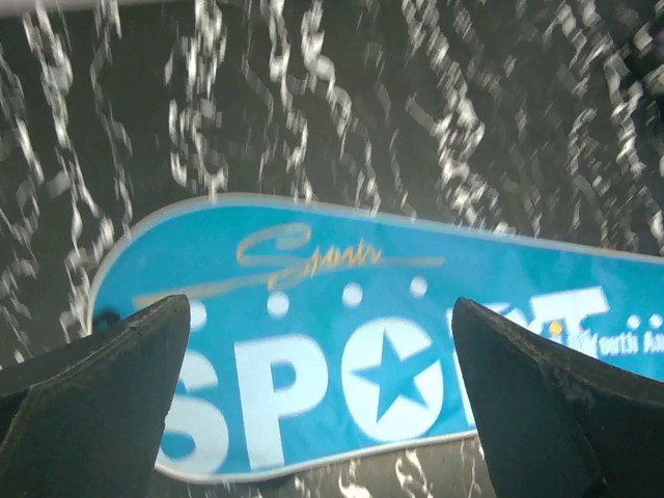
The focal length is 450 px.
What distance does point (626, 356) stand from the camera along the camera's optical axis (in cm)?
43.1

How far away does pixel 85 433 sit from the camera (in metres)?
0.086

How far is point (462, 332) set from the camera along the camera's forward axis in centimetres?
14.0

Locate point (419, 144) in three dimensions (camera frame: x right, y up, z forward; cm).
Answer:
(9.3, 11.0, 48.0)

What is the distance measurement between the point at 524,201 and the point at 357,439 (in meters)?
0.302

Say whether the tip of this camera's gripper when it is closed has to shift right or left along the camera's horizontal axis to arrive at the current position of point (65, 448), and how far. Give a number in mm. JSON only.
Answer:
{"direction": "left", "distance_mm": 43}

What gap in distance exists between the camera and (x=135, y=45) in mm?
451

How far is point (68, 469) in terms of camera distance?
8.0 centimetres

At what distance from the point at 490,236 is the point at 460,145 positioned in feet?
0.344

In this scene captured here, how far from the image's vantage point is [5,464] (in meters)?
0.064

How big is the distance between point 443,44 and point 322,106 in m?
0.162

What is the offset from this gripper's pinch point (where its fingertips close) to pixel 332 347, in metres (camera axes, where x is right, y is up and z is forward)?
(0.005, -0.066, 0.241)

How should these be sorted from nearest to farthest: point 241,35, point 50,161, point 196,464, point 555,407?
point 555,407
point 196,464
point 50,161
point 241,35

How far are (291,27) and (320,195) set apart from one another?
0.617 feet

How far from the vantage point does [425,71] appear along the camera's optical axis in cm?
49.7

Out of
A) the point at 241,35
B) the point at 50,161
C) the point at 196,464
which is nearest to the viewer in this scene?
the point at 196,464

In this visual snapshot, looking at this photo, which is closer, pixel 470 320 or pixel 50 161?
pixel 470 320

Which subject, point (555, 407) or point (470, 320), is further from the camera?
point (470, 320)

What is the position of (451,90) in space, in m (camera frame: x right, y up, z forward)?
(0.132, 0.174, 0.497)

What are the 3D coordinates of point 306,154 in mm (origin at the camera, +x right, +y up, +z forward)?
(-26, 96, 458)

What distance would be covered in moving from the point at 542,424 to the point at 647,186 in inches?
21.34

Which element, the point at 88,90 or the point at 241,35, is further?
the point at 241,35

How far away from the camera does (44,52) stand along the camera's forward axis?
43.5 centimetres

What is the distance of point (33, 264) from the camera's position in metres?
0.399

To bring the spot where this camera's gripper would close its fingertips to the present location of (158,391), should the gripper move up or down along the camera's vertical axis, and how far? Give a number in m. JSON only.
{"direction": "down", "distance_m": 0.021}

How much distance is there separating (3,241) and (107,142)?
129mm

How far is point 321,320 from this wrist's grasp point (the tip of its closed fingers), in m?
0.249
